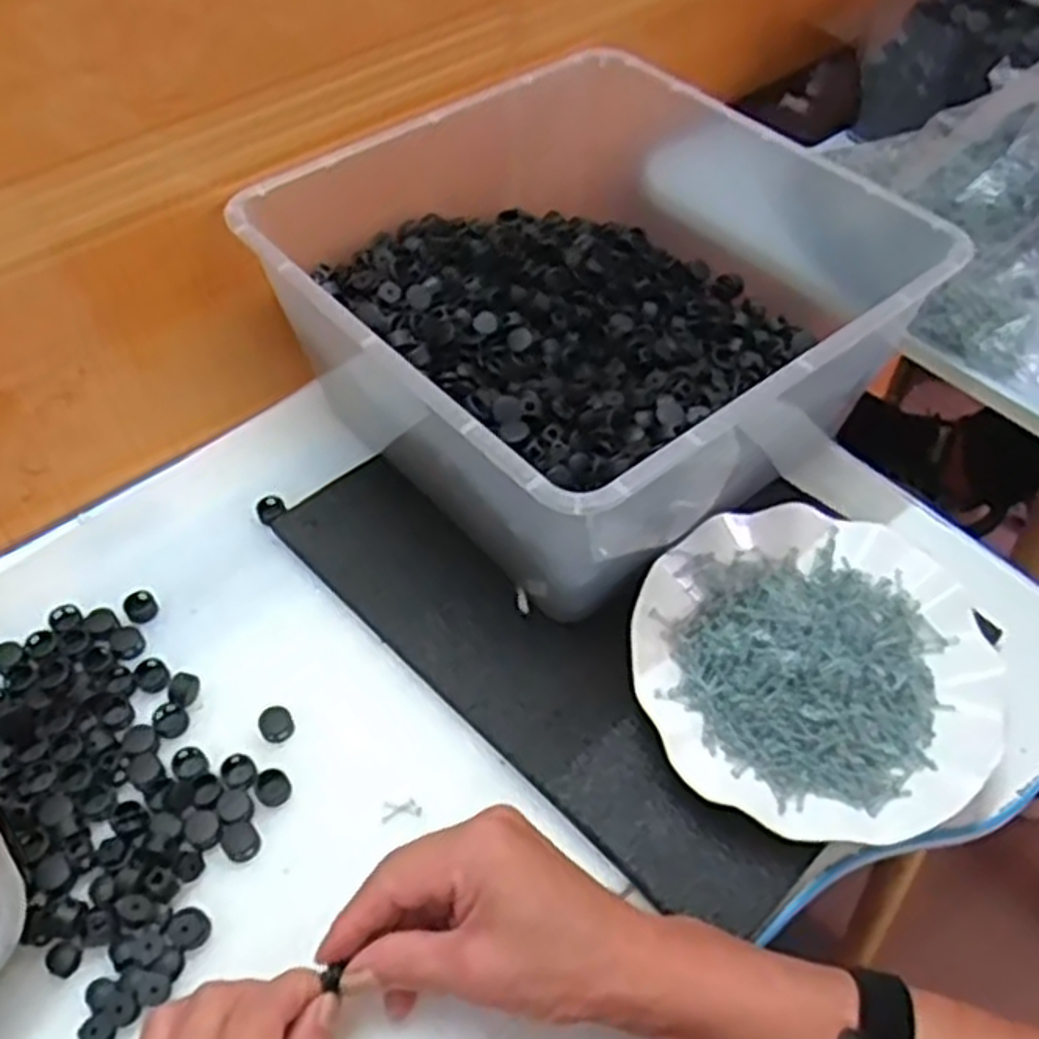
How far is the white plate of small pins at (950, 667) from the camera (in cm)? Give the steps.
Edge pixels: (632, 674), (1004, 674)
Actual span ≈ 19.4 cm
Span in pixels = 1004 − 632 = 372 px
Focal length ≈ 970 px
Distance = focal length × actual span / span in pixels = 970 × 19.4 / 372 = 50.6 cm
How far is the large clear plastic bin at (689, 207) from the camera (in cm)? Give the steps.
Edge pixels: (439, 508), (944, 220)
Actual span ≈ 35.1 cm
Span in pixels = √((944 − 439)² + (508 − 220)²) = 581 px
Distance = focal length × actual span / span in pixels = 970 × 35.1 / 581 = 58.6 cm
